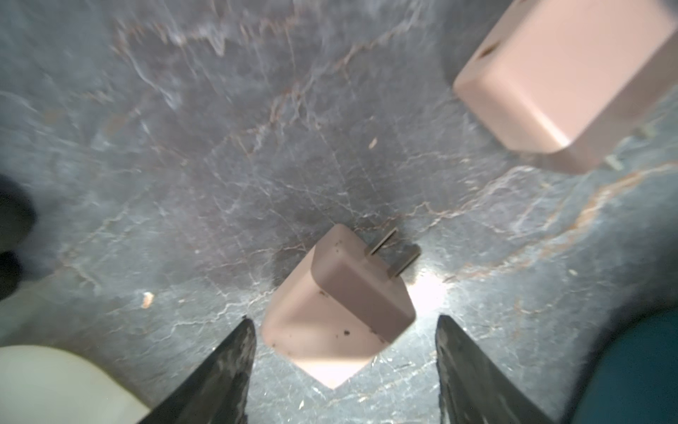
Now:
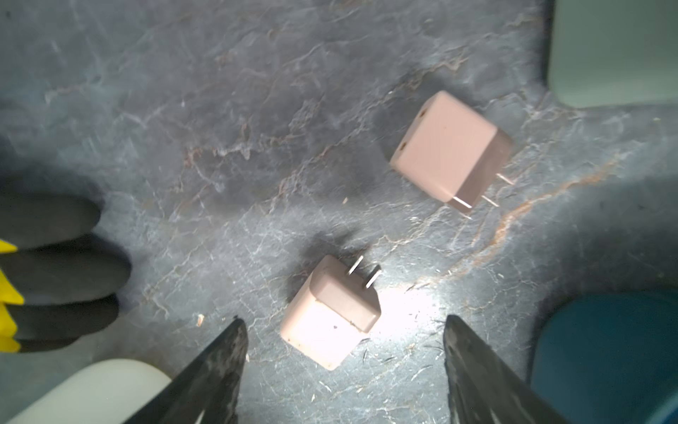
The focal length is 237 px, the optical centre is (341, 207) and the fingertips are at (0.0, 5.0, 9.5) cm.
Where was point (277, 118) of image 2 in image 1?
out of view
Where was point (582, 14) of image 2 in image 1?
out of view
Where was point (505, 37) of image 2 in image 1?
out of view
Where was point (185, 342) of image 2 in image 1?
[127, 328]
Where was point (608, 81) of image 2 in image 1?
out of view
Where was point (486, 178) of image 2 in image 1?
[625, 121]
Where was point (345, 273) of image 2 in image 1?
[366, 253]
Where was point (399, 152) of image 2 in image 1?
[480, 64]
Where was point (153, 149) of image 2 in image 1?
[53, 17]
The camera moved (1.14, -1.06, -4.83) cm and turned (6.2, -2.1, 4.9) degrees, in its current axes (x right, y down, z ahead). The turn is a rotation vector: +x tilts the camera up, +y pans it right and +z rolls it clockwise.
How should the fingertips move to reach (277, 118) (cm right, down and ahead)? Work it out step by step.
In image 1: out of view, so can't triangulate
Depth ≈ 13.2 cm
Right of the camera ≈ -3.6 cm
Down from the camera ≈ -4.6 cm
Offset = (right, down, depth) − fingertips = (-3.6, -4.6, 13.2) − (0.0, 5.0, 9.5) = (-3.6, -9.6, 3.7) cm
Between the fingers? no
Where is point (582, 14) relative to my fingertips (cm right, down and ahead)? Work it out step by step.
In image 1: out of view, so can't triangulate
Depth ≈ 10.8 cm
Right of the camera ≈ 11.1 cm
Down from the camera ≈ -8.3 cm
Offset = (right, down, depth) − fingertips = (11.1, -8.3, 10.8) − (0.0, 5.0, 9.5) = (11.1, -13.3, 1.3) cm
Between the fingers? no
